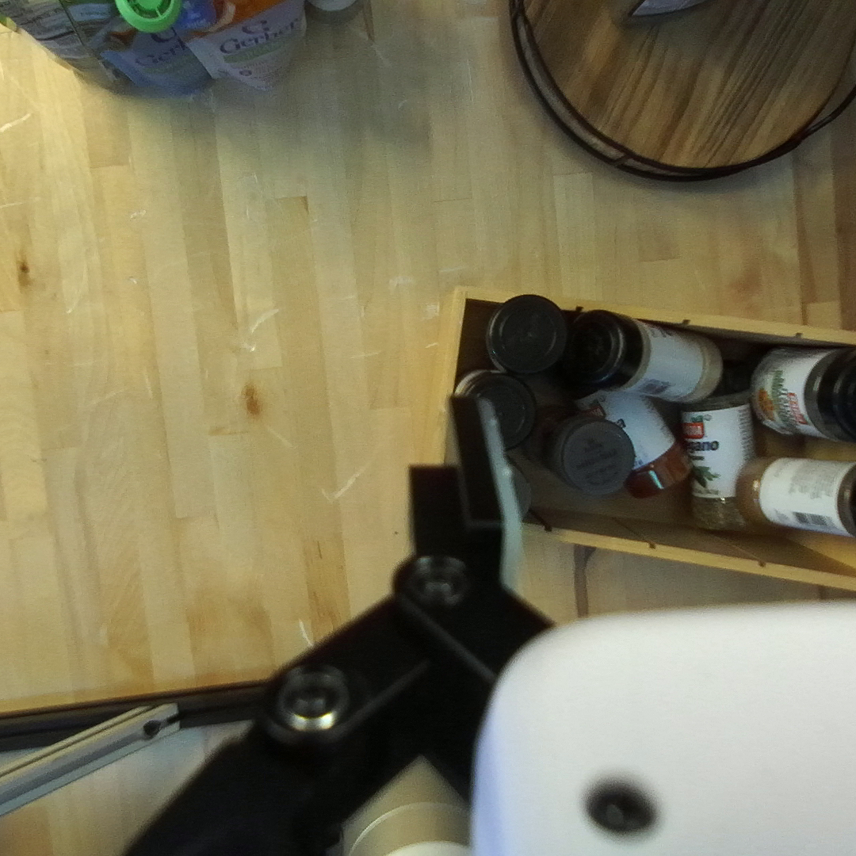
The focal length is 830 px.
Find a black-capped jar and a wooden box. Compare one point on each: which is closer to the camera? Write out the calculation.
Black-capped jar: pixel (839, 393), depth ≈ 45.3 cm
Wooden box: pixel (643, 527), depth ≈ 55.2 cm
Compare the depths: 45.3 < 55.2
Answer: black-capped jar
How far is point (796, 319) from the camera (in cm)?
58.8
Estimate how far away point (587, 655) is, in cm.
8.9
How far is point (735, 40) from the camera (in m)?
0.55
